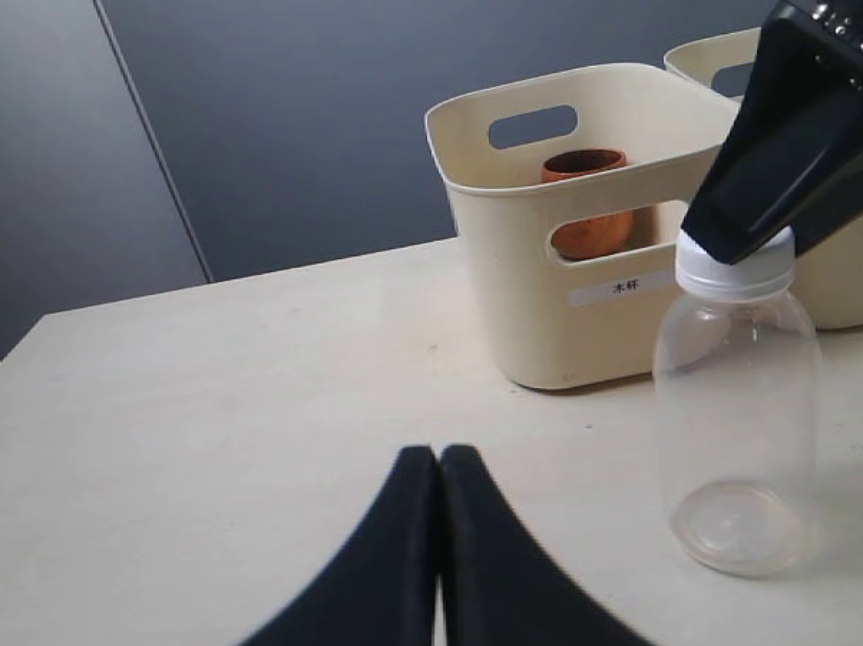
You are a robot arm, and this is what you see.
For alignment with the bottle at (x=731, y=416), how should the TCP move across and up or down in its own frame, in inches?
right: 4.9; down: 2.9
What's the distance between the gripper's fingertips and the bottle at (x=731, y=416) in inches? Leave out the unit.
8.5
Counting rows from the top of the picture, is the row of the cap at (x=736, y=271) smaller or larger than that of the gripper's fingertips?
smaller
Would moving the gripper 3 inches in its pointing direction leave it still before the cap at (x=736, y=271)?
yes
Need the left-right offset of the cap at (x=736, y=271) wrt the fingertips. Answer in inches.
right: 4.5
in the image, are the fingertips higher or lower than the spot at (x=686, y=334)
lower
